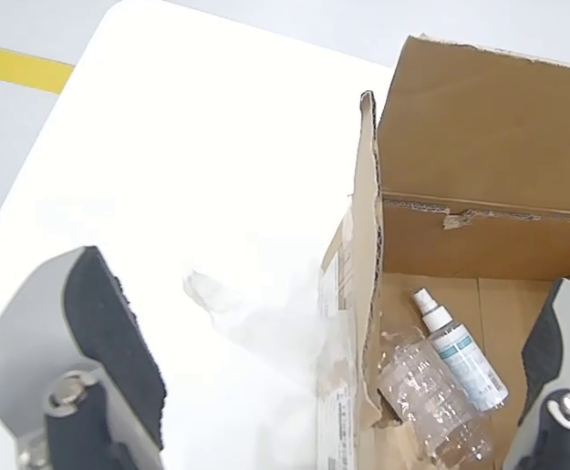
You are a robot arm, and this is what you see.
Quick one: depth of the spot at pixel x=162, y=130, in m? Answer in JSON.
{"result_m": 0.510}
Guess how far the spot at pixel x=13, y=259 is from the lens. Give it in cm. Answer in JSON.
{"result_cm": 43.7}
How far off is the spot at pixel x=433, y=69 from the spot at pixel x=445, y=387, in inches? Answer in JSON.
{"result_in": 11.3}
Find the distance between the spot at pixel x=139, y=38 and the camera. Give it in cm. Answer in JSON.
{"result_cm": 55.7}
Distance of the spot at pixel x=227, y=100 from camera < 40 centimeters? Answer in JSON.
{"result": false}
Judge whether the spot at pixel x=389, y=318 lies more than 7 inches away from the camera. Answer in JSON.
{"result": true}
